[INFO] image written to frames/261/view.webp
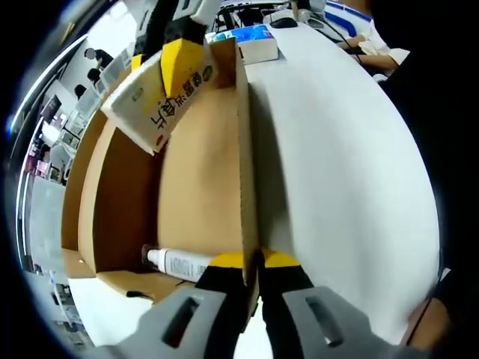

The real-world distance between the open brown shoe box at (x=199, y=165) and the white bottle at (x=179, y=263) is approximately 120 millimeters.
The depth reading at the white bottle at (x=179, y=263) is 128 millimeters.
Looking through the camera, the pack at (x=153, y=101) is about 92 millimeters away.
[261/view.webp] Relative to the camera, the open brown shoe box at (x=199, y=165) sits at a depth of 193 millimeters.
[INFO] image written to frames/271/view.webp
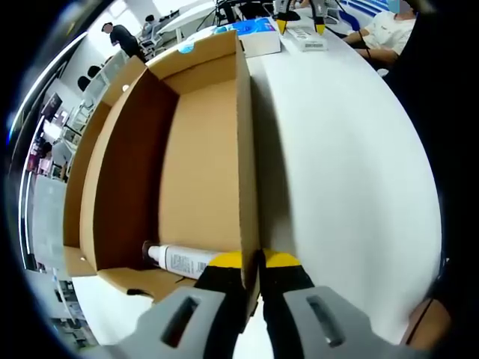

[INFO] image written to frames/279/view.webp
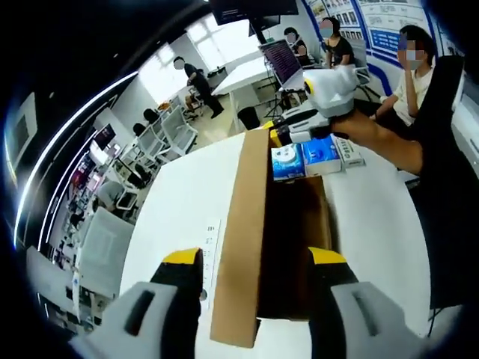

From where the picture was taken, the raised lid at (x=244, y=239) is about 137 millimeters away.
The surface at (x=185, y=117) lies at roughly 3951 millimeters from the camera.
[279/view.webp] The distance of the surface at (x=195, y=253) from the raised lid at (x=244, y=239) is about 52 millimeters.
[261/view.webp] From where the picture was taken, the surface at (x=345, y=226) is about 140 millimeters away.
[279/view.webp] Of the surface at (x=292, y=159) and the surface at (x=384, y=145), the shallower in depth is the surface at (x=384, y=145).
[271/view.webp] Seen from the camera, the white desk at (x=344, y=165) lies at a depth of 153 millimeters.
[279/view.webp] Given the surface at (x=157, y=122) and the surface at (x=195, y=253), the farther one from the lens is the surface at (x=157, y=122).
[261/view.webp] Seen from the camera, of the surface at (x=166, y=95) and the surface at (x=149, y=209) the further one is the surface at (x=149, y=209).
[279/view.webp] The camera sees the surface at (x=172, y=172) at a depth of 851 millimeters.
